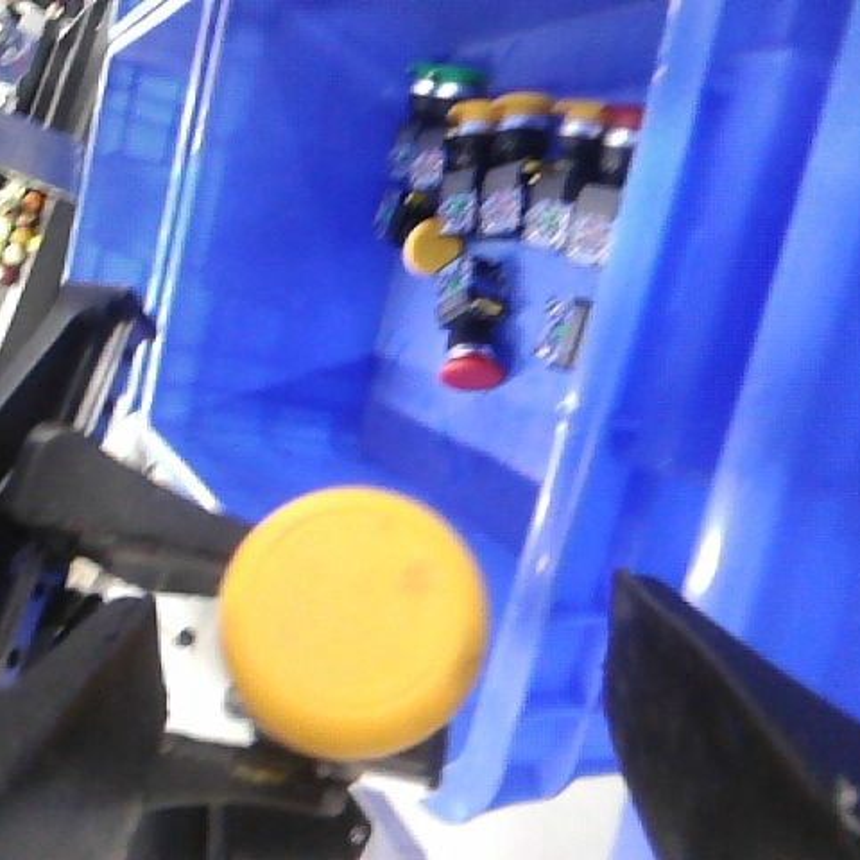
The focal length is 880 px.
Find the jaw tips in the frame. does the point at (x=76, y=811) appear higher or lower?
lower
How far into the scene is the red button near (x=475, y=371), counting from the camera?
about 20.2 inches
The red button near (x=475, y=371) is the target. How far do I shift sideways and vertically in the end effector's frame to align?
right: 2.4 inches, then down: 3.4 inches
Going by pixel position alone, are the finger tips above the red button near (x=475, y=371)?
no
